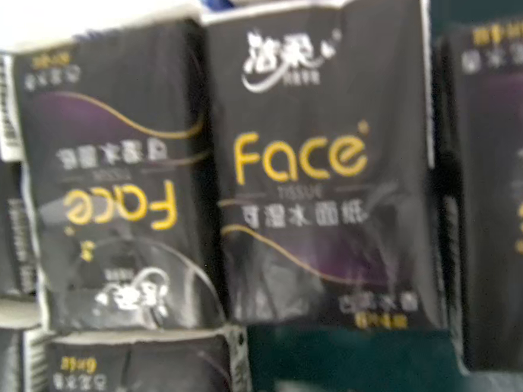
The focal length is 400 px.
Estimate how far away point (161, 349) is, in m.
0.090
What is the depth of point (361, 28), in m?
0.076
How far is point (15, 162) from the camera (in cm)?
9.4
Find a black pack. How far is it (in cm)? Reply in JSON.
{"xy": [317, 65], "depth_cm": 7.7}
